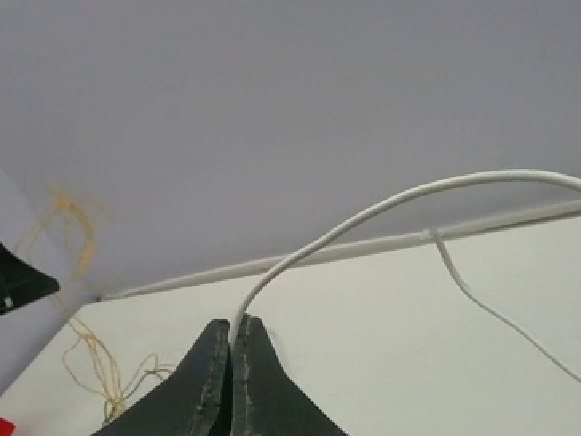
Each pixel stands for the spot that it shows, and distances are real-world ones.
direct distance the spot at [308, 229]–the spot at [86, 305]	44 centimeters
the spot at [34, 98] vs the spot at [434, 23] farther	the spot at [34, 98]
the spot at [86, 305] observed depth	106 centimeters
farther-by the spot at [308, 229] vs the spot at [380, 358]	27 centimeters
